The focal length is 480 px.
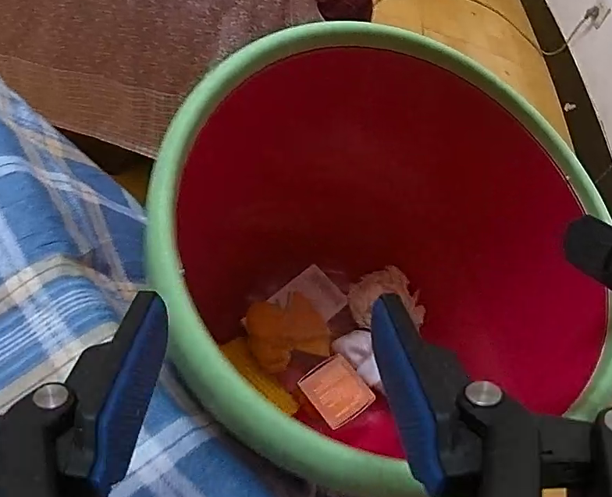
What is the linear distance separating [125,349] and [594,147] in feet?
4.51

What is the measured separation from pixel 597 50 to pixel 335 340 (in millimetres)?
1326

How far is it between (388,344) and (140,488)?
0.11 meters

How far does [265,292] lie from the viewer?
415 millimetres

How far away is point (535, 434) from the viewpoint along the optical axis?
0.07 metres

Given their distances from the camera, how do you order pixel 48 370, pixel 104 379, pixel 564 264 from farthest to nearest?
1. pixel 564 264
2. pixel 48 370
3. pixel 104 379

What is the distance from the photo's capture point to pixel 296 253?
1.366ft

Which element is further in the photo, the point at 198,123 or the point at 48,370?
the point at 198,123

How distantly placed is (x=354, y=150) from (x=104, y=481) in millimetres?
286

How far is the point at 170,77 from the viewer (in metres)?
0.59

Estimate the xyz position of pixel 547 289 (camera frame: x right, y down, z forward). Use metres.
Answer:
(0.150, 0.029, 0.273)

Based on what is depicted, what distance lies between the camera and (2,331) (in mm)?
160

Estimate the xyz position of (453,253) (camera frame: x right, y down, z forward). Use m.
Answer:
(0.118, 0.006, 0.372)

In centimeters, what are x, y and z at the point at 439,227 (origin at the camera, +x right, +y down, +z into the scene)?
(10.4, -1.5, 36.7)

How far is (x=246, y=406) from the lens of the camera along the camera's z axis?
15.4cm

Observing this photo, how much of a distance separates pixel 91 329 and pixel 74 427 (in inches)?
4.24

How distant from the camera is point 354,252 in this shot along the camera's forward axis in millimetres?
425

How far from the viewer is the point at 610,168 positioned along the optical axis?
1.07 meters

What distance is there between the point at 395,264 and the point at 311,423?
157 mm

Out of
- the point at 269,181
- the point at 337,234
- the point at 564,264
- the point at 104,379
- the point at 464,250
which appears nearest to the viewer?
the point at 104,379

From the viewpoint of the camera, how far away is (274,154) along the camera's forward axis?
0.30 metres

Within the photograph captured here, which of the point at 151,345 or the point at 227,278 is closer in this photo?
the point at 151,345
